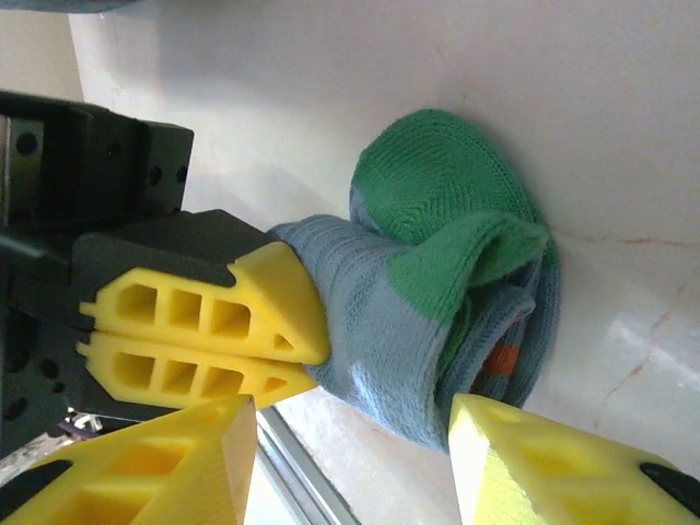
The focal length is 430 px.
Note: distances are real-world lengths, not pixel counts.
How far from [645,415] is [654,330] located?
0.079ft

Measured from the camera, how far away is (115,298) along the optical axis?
0.109m

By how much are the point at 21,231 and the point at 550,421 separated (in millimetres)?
132

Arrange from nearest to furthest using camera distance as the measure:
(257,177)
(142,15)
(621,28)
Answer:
(621,28) → (257,177) → (142,15)

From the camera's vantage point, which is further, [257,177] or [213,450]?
[257,177]

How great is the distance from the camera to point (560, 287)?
12.0cm

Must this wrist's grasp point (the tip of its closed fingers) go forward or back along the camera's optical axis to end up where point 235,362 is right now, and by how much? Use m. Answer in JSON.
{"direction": "forward", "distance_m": 0.026}

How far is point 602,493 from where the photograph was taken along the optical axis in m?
0.058

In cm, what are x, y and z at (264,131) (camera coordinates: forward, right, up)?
(22.7, -4.4, 6.9)

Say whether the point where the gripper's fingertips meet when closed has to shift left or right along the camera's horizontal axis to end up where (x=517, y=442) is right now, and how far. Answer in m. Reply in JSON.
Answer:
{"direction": "right", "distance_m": 0.026}

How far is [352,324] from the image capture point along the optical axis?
116 mm

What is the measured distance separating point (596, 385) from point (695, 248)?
0.151ft

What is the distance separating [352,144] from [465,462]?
0.128 meters

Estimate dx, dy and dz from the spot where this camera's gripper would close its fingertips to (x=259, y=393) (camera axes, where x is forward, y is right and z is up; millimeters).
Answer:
(29, -27, -4)

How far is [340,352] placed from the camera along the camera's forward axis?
0.118m

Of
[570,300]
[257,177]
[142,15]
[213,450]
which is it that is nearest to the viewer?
[213,450]

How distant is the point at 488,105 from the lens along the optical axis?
123 mm

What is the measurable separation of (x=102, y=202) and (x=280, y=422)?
22.5cm

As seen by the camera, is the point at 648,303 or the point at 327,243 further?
the point at 327,243

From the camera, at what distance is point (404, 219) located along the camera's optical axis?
0.442 ft

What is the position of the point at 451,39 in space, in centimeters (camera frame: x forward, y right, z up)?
(12.8, 3.1, 6.7)

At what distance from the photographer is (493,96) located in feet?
0.399

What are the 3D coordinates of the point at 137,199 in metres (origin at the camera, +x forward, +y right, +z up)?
(0.144, -0.071, 0.021)

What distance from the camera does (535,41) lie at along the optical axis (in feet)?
0.357

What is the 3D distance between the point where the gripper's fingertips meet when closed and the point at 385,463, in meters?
0.142

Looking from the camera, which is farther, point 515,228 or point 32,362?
point 32,362

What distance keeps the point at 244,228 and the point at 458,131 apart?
0.074 m
